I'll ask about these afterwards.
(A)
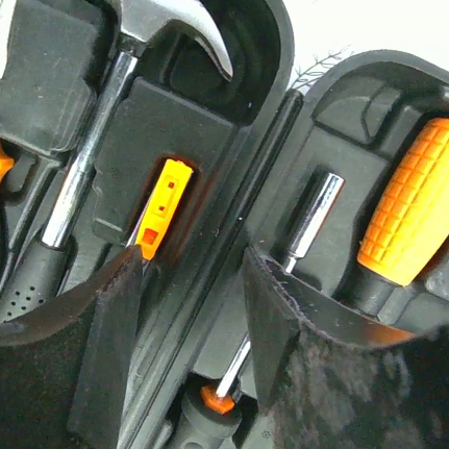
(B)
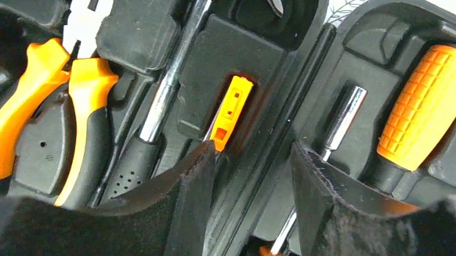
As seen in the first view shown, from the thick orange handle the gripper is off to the left.
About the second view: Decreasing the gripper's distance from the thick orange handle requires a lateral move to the right.
